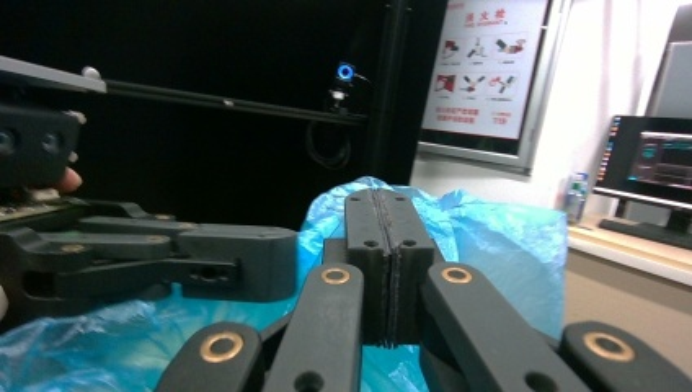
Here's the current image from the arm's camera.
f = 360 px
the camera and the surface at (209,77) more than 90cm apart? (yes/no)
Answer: yes
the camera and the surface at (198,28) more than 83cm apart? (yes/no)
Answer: yes
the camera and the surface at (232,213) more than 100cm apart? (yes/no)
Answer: yes
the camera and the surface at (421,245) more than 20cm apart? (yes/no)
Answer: no
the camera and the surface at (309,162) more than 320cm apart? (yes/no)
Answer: no
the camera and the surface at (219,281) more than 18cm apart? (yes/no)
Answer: no
